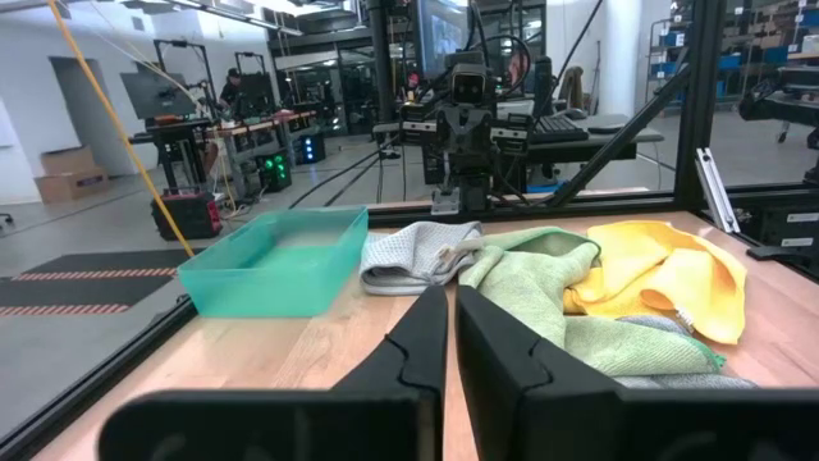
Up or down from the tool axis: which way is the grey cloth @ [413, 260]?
down
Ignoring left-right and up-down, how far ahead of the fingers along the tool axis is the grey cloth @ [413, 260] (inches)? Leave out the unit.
16.3
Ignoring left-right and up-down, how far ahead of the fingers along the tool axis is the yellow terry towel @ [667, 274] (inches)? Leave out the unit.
11.6
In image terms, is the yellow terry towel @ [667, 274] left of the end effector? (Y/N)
N.
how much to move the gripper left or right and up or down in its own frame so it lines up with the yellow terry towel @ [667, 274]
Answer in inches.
10.0 right and 5.1 down
